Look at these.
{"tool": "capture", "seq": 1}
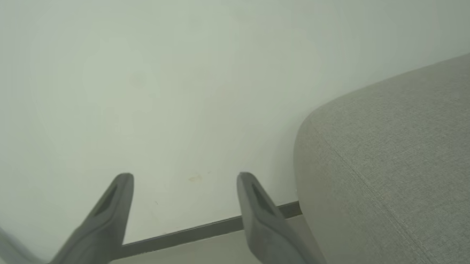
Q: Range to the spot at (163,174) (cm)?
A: The spot at (163,174) is at a depth of 63.2 centimetres.
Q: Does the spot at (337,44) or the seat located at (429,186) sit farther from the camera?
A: Out of the spot at (337,44) and the seat located at (429,186), the one further from the camera is the spot at (337,44).
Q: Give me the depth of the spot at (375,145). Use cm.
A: The spot at (375,145) sits 35.1 centimetres from the camera.
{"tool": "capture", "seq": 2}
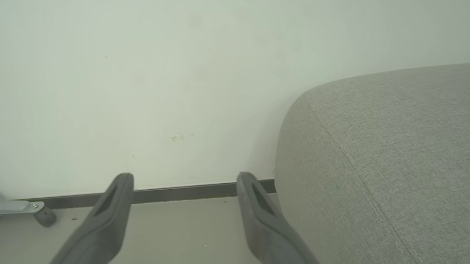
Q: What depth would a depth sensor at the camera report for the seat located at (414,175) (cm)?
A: Looking through the camera, the seat located at (414,175) is about 26.8 centimetres away.
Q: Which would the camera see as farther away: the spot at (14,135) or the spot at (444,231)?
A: Of the spot at (14,135) and the spot at (444,231), the one with the larger depth is the spot at (14,135).
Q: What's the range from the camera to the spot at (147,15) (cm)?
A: The camera sees the spot at (147,15) at a depth of 50.8 centimetres.
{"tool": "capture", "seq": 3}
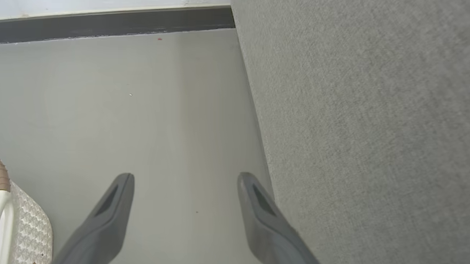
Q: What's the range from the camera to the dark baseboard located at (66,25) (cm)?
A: From the viewpoint of this photo, the dark baseboard located at (66,25) is 49.0 centimetres away.
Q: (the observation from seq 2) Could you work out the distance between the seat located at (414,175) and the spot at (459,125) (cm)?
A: As the crow flies, the seat located at (414,175) to the spot at (459,125) is 9.5 centimetres.
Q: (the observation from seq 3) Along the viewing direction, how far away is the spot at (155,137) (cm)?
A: From where the picture was taken, the spot at (155,137) is about 41.2 centimetres away.
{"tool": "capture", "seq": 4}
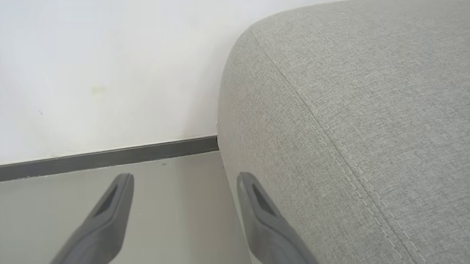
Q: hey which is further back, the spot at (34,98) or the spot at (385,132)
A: Between the spot at (385,132) and the spot at (34,98), the one that lies farther from the camera is the spot at (34,98).
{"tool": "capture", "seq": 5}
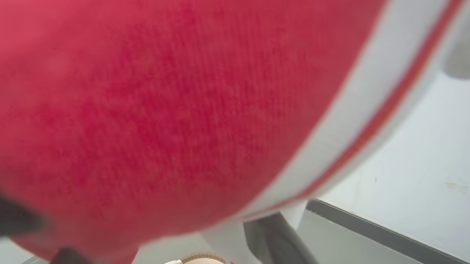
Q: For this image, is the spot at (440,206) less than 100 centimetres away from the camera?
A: Yep
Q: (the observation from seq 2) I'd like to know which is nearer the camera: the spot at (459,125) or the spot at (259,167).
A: Between the spot at (259,167) and the spot at (459,125), the nearer to the camera turns out to be the spot at (459,125).
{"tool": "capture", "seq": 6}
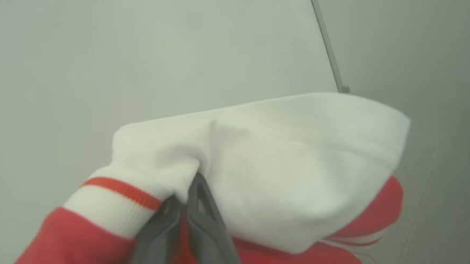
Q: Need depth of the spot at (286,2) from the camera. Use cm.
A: Seen from the camera, the spot at (286,2) lies at a depth of 122.8 centimetres.
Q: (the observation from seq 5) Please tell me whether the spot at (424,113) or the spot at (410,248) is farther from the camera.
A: Of the spot at (424,113) and the spot at (410,248), the more distant from the viewpoint is the spot at (410,248).
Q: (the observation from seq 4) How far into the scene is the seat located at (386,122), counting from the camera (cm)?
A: Measured from the camera, the seat located at (386,122) is 20.1 centimetres away.
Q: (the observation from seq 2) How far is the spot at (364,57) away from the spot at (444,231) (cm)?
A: As the crow flies, the spot at (364,57) to the spot at (444,231) is 42.0 centimetres.
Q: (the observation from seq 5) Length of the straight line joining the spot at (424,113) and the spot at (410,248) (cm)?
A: The vector from the spot at (424,113) to the spot at (410,248) has a length of 30.8 centimetres.
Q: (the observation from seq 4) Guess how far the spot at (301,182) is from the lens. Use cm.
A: Relative to the camera, the spot at (301,182) sits at a depth of 21.5 centimetres.
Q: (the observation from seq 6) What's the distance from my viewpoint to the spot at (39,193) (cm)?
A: In camera coordinates, the spot at (39,193) has a depth of 50.2 centimetres.
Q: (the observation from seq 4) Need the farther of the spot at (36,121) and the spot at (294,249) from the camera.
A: Given the spot at (36,121) and the spot at (294,249), the farther one from the lens is the spot at (36,121).
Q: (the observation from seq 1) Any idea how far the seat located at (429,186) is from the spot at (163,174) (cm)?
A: Straight-line distance, the seat located at (429,186) to the spot at (163,174): 51.5 centimetres.
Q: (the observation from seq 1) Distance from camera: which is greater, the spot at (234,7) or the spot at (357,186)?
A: As for the spot at (234,7) and the spot at (357,186), the farther away is the spot at (234,7).
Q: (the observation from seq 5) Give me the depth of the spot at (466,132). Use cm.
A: The spot at (466,132) sits 47.6 centimetres from the camera.
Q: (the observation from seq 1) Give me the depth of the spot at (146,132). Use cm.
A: The depth of the spot at (146,132) is 58.5 centimetres.
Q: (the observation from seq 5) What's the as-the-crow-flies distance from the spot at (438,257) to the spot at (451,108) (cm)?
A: The straight-line distance between the spot at (438,257) and the spot at (451,108) is 31.8 centimetres.
